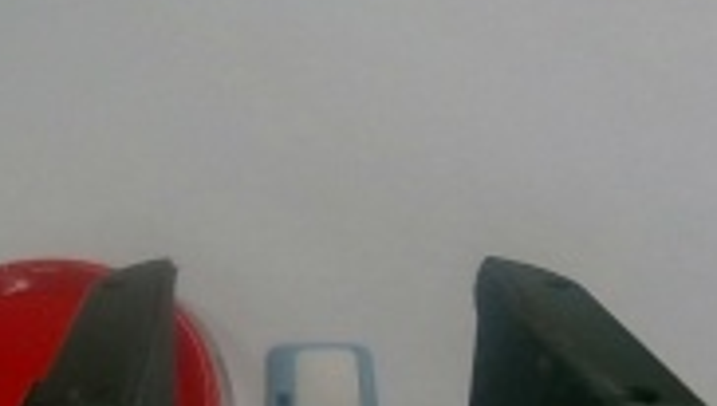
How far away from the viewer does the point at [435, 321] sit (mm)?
190 millimetres

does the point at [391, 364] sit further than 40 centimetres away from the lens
No

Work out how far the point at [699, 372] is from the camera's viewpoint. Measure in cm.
18.4 centimetres

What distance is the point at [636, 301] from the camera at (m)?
0.197 metres

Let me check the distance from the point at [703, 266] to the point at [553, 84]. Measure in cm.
7.0 centimetres

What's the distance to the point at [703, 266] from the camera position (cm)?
20.5 centimetres

